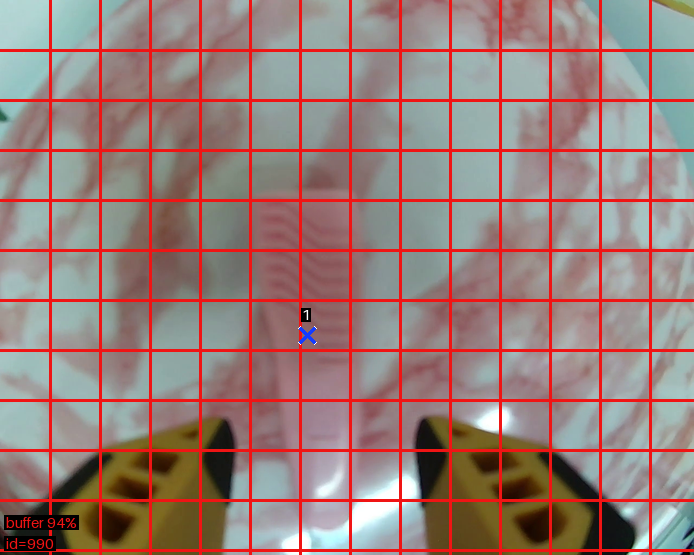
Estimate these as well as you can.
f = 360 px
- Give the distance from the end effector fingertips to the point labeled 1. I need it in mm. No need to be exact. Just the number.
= 41
